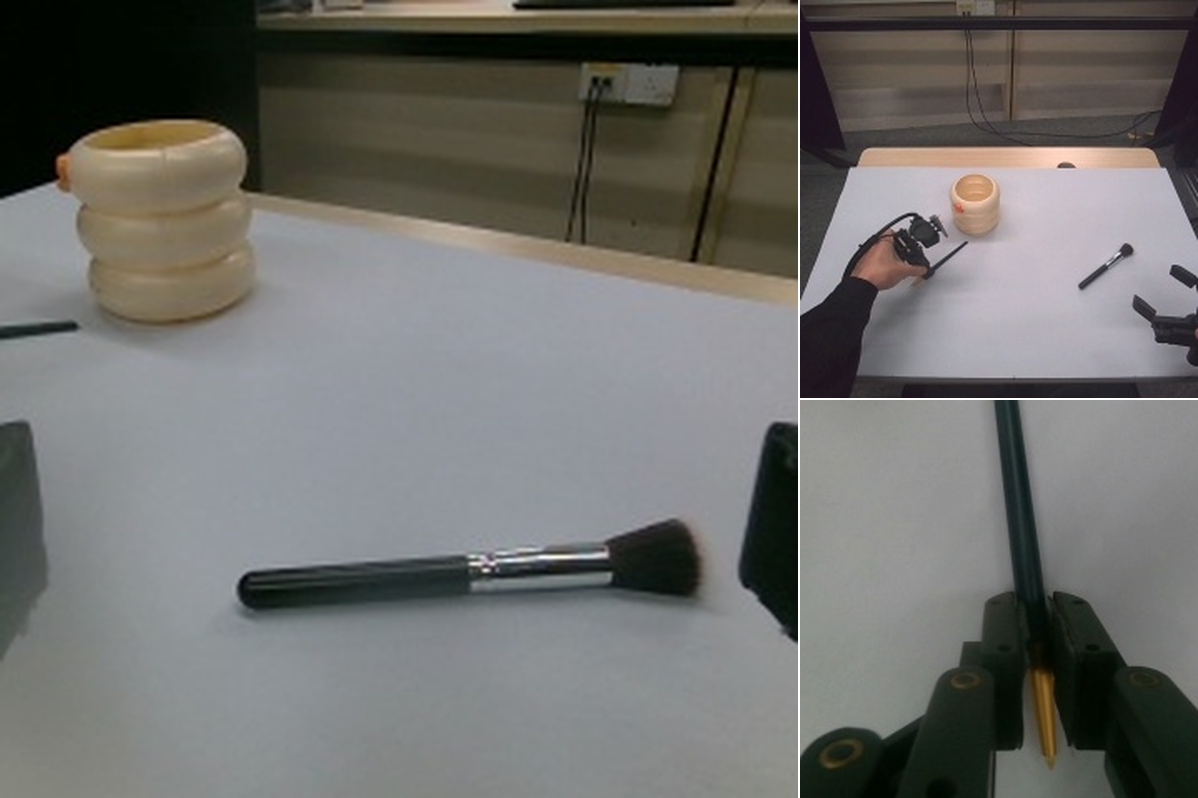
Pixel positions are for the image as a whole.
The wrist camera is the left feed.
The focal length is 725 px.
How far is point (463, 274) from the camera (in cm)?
46.9
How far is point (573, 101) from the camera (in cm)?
141.8
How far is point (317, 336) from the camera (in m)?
0.401
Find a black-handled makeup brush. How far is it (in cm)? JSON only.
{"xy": [467, 576], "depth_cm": 23.2}
